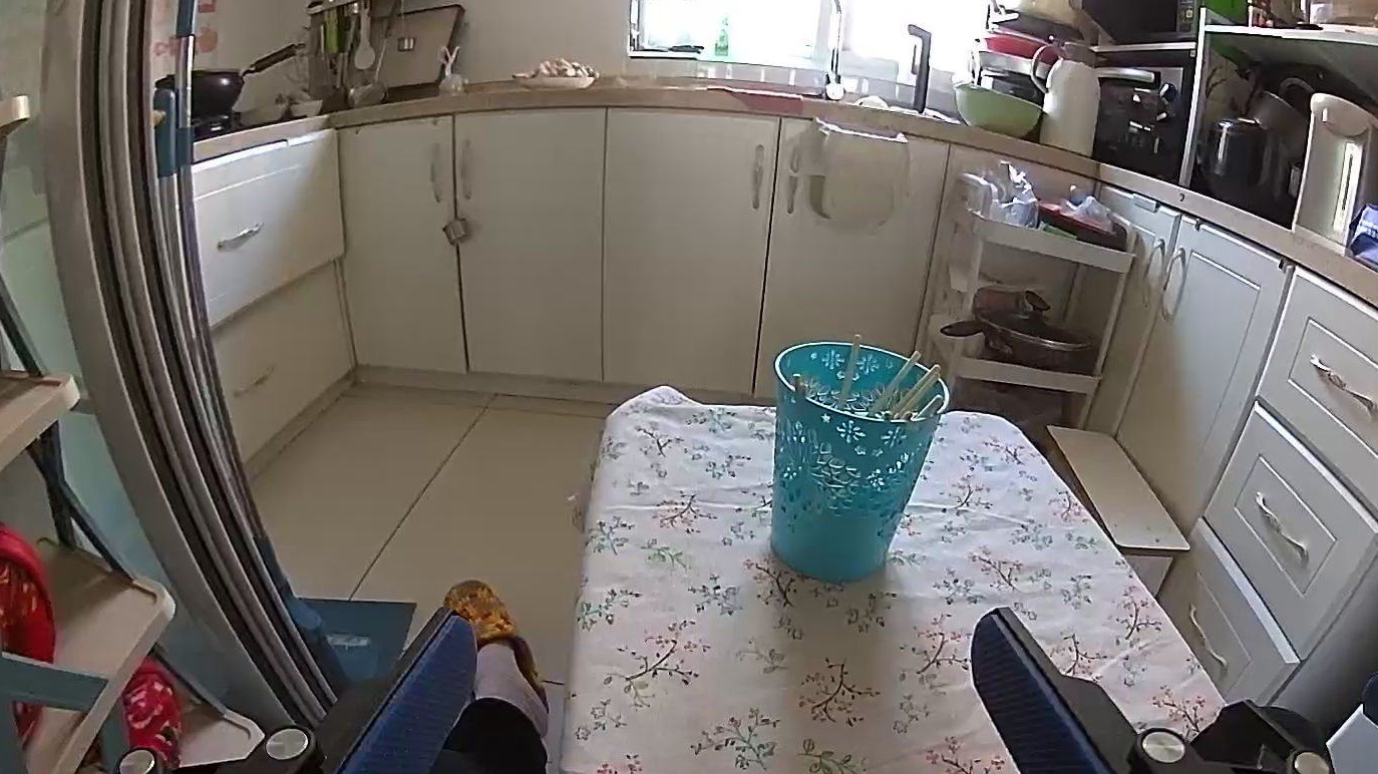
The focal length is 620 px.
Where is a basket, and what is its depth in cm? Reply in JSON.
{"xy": [843, 470], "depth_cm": 42.8}
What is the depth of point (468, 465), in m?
1.32
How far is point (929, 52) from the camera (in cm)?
141.6
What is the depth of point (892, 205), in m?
1.15
